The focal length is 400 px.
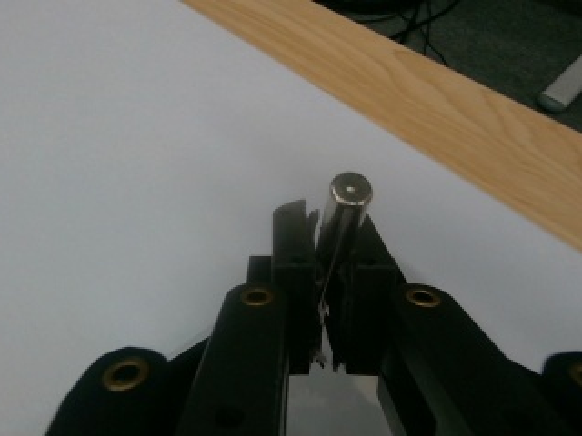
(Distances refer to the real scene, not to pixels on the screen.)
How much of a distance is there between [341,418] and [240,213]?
78 mm

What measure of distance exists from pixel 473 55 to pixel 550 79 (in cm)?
22.5

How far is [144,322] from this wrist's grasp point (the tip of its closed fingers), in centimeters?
6.2

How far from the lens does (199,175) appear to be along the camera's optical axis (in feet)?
0.531

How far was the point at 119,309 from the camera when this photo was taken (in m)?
0.131

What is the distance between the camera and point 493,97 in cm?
21.7

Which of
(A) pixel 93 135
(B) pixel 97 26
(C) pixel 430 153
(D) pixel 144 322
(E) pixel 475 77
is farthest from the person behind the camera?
(E) pixel 475 77

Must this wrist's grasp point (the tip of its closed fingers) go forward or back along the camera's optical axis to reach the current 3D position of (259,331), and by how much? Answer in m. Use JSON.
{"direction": "back", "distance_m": 0.049}

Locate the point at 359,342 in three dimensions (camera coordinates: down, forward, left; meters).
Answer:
(0.024, 0.078, -0.013)

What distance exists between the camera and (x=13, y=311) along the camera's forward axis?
0.427 feet

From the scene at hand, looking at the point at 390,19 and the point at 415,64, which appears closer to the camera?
the point at 415,64

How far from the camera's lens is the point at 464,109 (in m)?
0.211

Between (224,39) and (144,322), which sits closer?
(144,322)

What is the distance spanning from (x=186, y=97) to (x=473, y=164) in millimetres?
141

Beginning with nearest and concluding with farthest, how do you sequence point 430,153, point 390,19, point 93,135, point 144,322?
point 144,322 < point 93,135 < point 430,153 < point 390,19

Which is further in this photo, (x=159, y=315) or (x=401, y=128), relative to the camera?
(x=401, y=128)

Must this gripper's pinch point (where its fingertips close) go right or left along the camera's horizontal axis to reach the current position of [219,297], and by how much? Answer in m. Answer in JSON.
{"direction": "left", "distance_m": 0.029}

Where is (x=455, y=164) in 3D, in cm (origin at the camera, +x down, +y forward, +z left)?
(-2.6, 19.2, -7.9)

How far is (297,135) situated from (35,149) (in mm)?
115

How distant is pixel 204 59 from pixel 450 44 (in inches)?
50.67

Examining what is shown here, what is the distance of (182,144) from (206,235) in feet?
0.158

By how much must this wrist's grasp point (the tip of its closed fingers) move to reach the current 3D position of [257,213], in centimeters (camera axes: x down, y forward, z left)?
(-0.8, 3.9, 1.8)

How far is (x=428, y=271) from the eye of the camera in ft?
0.457

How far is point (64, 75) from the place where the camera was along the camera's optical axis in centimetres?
19.6

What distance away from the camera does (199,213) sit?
0.498 ft

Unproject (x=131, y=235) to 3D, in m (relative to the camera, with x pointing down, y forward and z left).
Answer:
(0.007, 0.146, 0.060)

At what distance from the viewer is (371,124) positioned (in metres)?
0.178
